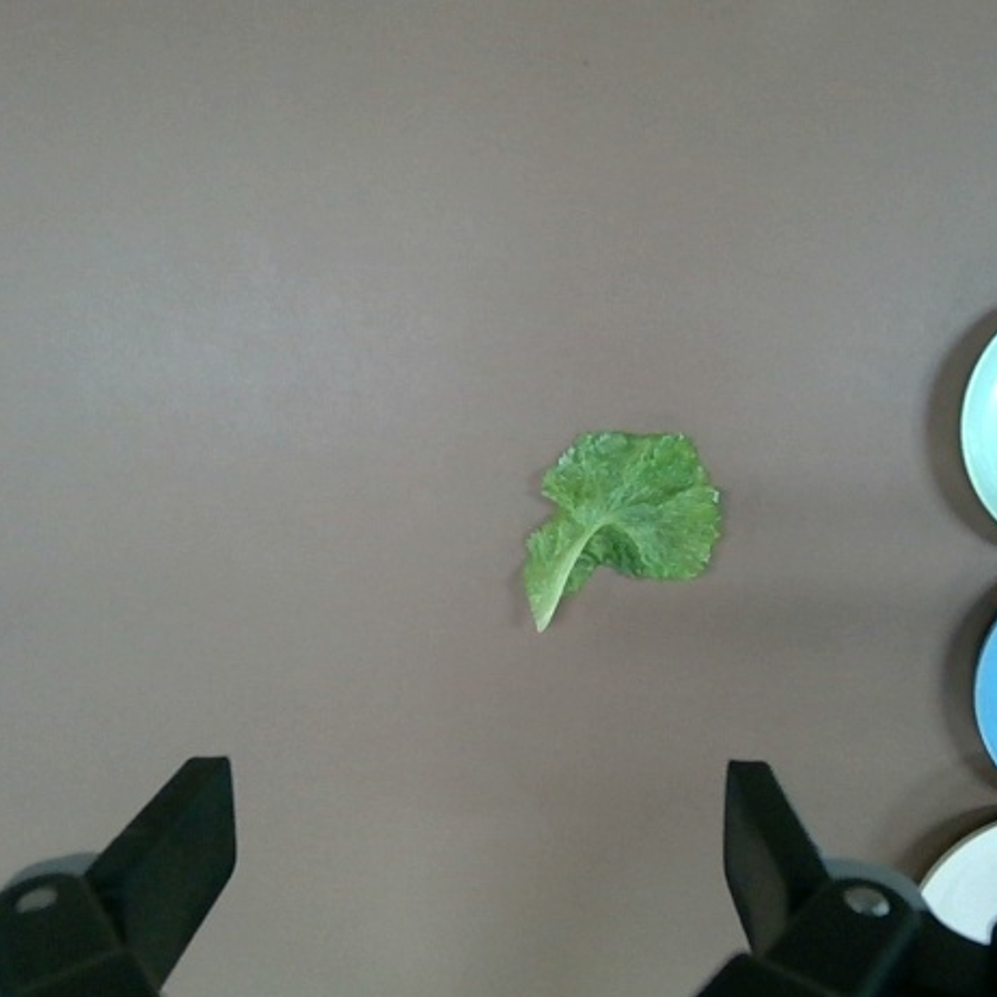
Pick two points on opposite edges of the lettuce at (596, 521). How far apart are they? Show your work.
True size ≈ 14.4 cm
Edges: (528, 545), (712, 481)
Apparent size = √((712 - 528)² + (545 - 481)²) = 195 px
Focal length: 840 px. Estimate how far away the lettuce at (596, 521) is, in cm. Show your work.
Depth = focal length · true size / apparent size = 840 · 14.4 / 195 = 62.0 cm
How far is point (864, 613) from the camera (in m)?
0.64
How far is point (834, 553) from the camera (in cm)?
63.3
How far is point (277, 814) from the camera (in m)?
0.65
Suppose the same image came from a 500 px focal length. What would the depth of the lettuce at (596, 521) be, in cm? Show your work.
Depth = focal length · true size / apparent size = 500 · 14.4 / 195 = 36.9 cm
